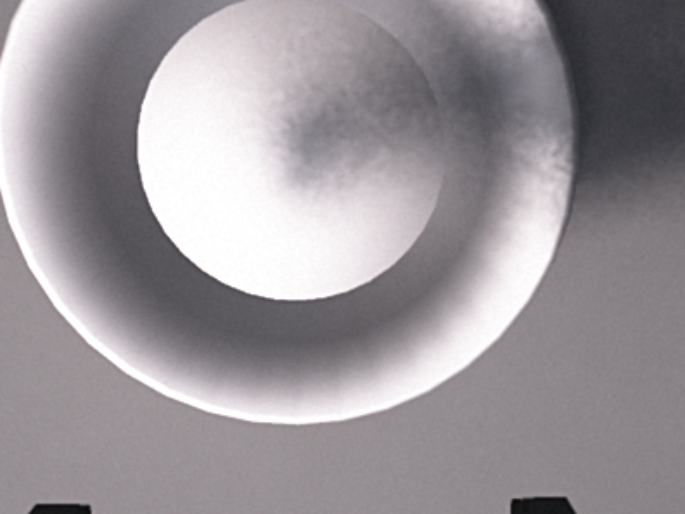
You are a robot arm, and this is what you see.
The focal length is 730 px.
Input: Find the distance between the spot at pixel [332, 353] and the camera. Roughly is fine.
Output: 269 millimetres.
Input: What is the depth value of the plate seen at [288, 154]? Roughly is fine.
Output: 254 millimetres.
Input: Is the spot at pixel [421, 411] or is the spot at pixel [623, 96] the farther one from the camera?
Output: The spot at pixel [421, 411].
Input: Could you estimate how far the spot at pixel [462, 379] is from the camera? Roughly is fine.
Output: 285 millimetres.
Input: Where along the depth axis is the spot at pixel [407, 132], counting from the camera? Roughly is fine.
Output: 250 millimetres.
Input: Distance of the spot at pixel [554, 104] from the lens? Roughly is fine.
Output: 228 millimetres.
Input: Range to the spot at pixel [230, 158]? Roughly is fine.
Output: 255 millimetres.
